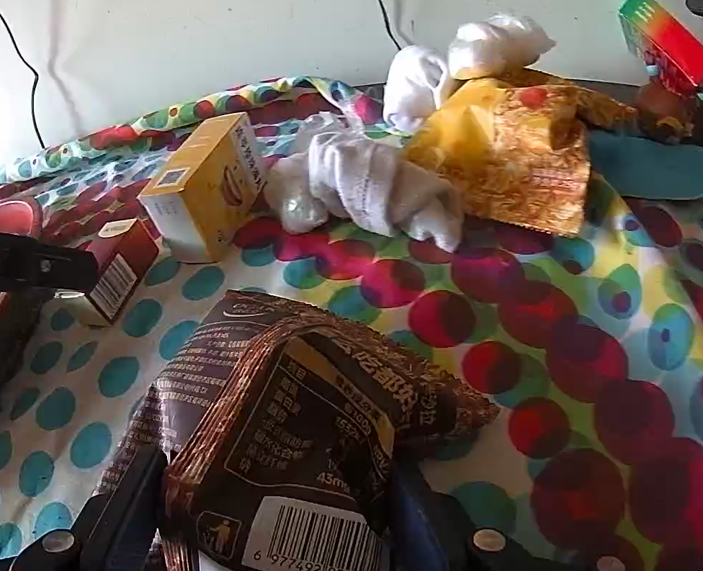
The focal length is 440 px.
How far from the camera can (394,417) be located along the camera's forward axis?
0.114 m

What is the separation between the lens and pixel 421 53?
0.815 feet

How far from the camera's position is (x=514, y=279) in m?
0.189

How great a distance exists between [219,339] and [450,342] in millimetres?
90

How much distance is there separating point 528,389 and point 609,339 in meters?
0.044

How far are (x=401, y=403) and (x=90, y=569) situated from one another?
86 millimetres

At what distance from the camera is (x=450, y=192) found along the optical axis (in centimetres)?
20.0

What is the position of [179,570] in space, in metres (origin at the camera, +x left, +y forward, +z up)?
(0.038, 0.082, -0.067)

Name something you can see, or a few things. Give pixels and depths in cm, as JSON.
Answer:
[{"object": "yellow-and-brown printed snack bag", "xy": [511, 155], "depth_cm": 20.5}]

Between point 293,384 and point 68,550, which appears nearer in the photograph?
point 68,550

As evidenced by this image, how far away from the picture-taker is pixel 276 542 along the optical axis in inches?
3.32

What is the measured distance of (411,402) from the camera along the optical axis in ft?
0.388

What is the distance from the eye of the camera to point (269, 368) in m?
0.113

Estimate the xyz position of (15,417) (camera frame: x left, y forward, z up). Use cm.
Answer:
(18.3, 18.3, -6.9)

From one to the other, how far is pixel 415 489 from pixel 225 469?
0.045 meters

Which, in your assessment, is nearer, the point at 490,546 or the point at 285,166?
the point at 490,546

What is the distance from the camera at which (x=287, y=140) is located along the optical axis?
1.074 feet

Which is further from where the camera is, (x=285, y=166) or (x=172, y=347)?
(x=285, y=166)
